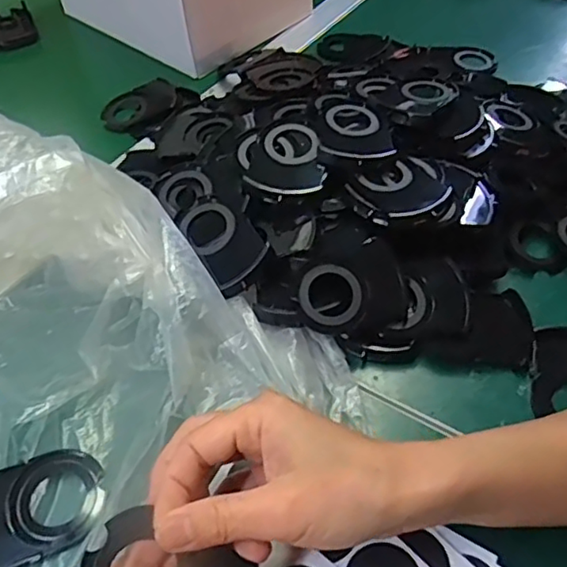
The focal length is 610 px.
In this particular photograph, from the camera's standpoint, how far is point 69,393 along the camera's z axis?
388 millimetres

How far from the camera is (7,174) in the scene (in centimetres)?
38.0

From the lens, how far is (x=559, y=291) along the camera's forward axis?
43.6 cm

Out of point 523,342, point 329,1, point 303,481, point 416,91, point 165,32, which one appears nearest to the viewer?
point 303,481

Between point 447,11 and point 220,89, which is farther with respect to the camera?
point 447,11

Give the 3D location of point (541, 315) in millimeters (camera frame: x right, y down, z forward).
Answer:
(183, 23, 425)

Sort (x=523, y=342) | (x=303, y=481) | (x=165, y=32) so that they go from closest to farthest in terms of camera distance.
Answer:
(x=303, y=481) → (x=523, y=342) → (x=165, y=32)

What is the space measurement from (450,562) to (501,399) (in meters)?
0.11

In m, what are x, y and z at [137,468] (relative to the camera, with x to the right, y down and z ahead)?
(-0.082, 0.104, 0.357)

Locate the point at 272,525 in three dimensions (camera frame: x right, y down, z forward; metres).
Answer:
(-0.005, 0.107, 0.278)

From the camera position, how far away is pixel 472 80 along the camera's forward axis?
592 millimetres

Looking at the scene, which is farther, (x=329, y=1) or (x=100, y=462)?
(x=329, y=1)

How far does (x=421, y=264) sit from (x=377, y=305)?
0.04 meters

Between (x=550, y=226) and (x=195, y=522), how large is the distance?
337 mm

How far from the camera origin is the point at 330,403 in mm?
384

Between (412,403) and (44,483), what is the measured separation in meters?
0.22

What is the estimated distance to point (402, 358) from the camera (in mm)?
412

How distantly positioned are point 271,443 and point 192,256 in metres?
0.15

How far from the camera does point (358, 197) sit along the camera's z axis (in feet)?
1.39

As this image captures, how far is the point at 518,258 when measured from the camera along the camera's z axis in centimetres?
45.1

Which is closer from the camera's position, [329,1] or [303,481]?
[303,481]

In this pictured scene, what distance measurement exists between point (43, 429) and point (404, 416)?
0.715ft

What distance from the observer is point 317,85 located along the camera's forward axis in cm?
53.9
